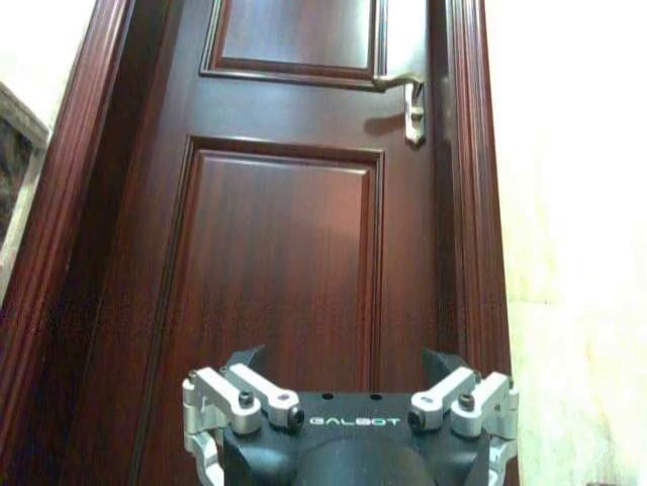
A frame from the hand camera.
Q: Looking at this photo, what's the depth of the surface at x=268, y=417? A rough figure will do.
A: 13cm.
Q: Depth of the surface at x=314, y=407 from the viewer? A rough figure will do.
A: 13cm.
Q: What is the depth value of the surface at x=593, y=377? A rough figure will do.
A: 53cm.
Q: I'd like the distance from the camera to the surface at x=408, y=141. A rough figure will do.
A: 75cm.
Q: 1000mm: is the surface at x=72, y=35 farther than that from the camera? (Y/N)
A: N.
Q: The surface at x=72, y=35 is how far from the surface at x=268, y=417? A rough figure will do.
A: 88cm.
